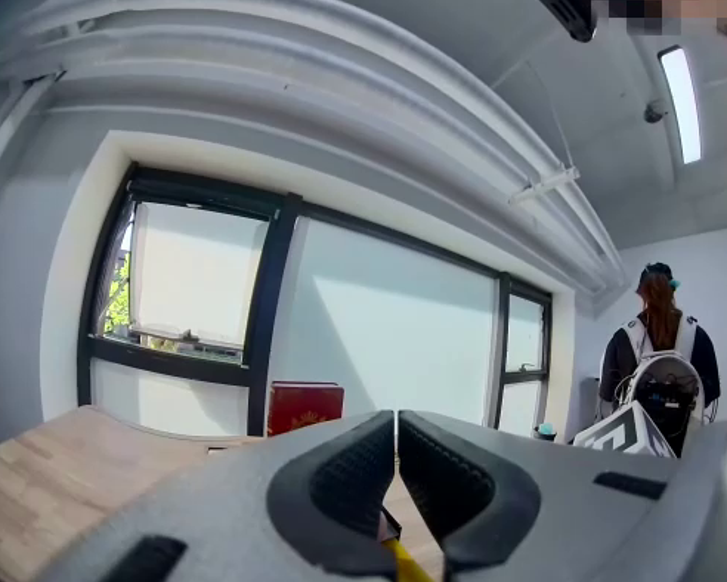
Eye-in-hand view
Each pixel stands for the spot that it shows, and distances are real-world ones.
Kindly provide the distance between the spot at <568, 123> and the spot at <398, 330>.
About 250.0 centimetres, straight-line.
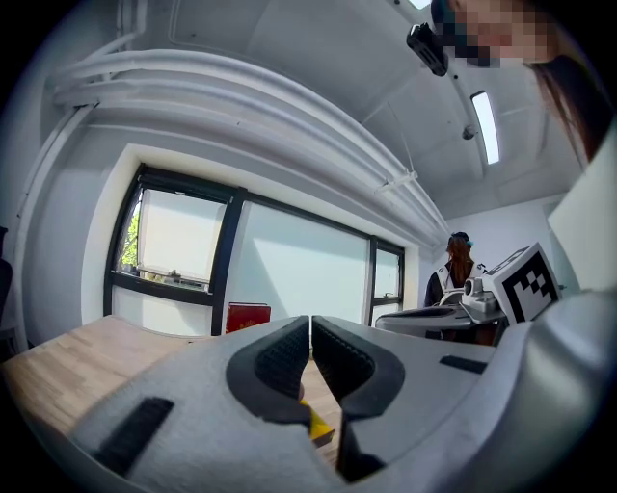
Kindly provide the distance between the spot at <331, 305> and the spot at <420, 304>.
About 162.7 centimetres, straight-line.
